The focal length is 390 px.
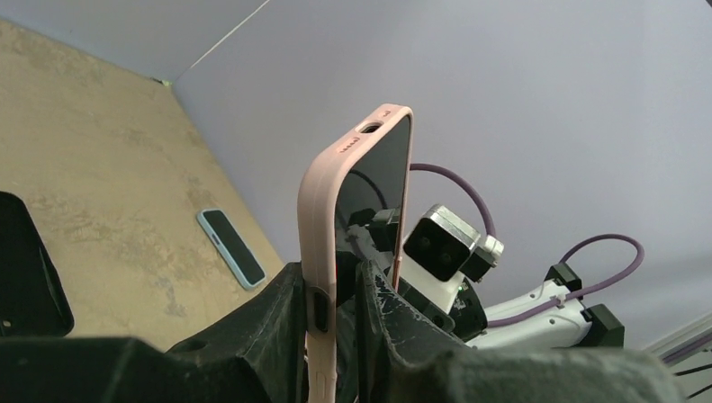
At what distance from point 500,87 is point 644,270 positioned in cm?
43.6

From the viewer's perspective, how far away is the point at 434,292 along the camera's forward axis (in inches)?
10.88

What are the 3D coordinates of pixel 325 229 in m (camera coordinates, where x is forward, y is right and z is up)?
(0.106, -0.008, -0.008)

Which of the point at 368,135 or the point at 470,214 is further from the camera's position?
the point at 470,214

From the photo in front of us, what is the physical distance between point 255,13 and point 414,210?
553mm

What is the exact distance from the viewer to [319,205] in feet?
0.343

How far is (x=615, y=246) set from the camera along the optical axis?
2.395 ft

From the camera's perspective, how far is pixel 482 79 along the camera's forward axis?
76.2cm

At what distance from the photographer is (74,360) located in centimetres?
3.2

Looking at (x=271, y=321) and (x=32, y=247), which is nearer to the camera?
(x=271, y=321)

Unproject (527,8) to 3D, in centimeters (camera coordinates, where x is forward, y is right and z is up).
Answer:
(74.4, 33.0, 37.3)

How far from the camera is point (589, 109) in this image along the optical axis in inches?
28.65

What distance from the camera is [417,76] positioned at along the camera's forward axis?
0.785m

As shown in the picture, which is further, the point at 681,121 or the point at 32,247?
the point at 681,121

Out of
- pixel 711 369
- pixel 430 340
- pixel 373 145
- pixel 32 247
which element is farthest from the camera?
pixel 711 369

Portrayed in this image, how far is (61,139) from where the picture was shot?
470mm

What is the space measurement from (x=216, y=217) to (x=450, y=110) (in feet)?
1.607

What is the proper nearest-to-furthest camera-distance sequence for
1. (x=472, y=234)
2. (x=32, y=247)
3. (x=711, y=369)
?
(x=472, y=234) < (x=32, y=247) < (x=711, y=369)

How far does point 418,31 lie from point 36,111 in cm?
64.9

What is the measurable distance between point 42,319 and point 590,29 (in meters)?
0.916

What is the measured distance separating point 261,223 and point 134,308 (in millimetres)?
444

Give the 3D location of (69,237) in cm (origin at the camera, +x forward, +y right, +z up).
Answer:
(39.6, -29.7, -3.8)

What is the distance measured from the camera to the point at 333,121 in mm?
818
